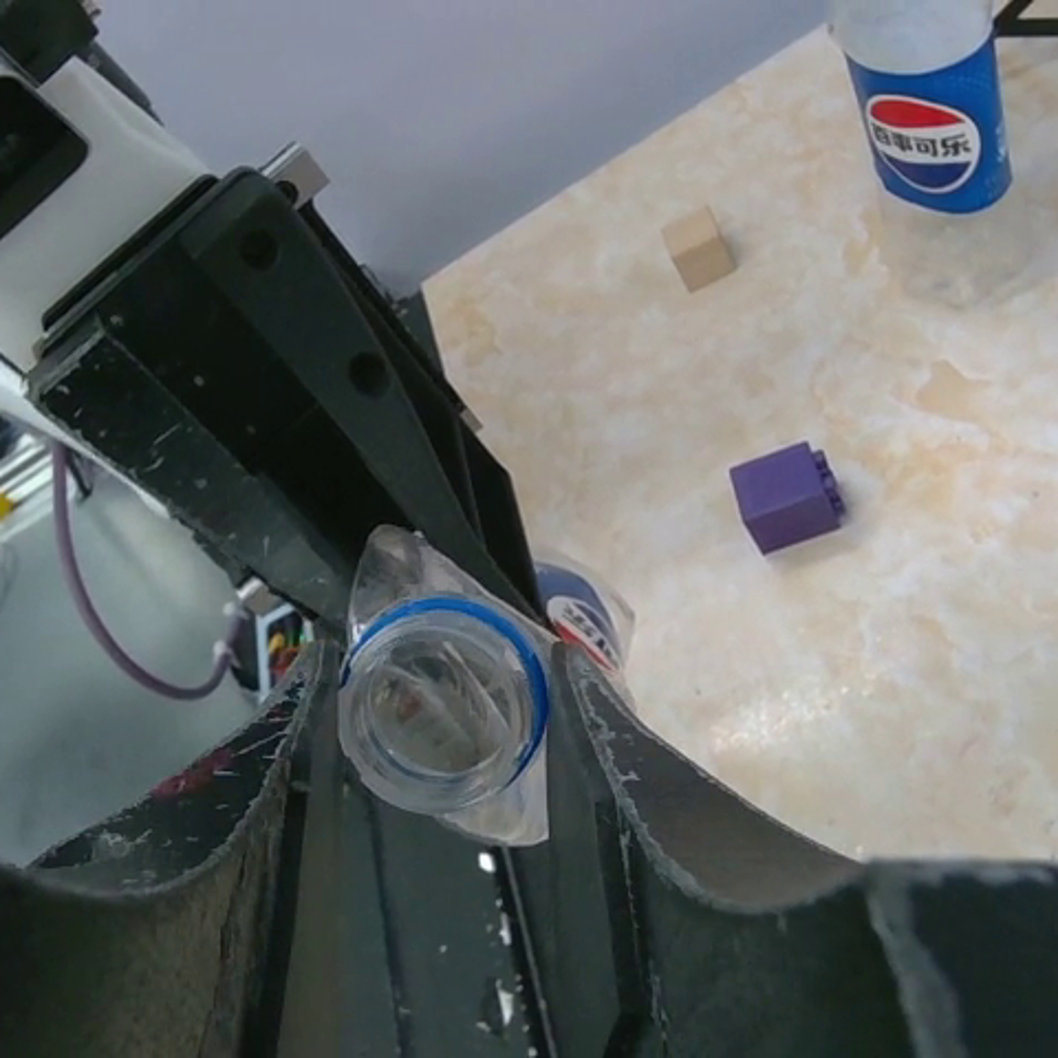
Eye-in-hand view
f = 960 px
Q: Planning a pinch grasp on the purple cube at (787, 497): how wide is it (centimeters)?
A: 4.3 centimeters.
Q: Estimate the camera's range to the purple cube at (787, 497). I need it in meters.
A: 0.428 meters.
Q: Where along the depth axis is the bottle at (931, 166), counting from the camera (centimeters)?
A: 40.1 centimeters.
